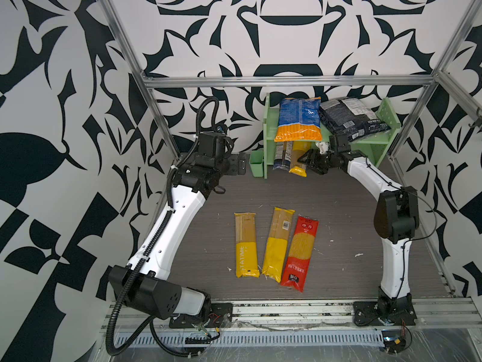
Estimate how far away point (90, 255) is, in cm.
69.9
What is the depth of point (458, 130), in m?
0.843
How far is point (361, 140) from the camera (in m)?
0.882
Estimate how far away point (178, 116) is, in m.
1.106
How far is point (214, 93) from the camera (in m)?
1.012
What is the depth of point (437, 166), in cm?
94.2
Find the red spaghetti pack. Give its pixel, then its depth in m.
(296, 269), 0.821 m
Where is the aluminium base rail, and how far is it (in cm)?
(325, 324), 73.8 cm
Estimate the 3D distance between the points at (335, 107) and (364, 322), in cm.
78.3
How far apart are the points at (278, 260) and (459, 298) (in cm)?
66.6
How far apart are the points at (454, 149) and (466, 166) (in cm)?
8.3
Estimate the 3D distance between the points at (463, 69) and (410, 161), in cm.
43.0
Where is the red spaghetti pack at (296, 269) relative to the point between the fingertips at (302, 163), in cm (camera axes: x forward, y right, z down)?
-15.3, -4.1, 39.0
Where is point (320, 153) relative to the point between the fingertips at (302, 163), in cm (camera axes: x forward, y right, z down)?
-7.6, 6.2, -3.2
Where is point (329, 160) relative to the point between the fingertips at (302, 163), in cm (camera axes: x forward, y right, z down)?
-11.7, 8.5, -0.2
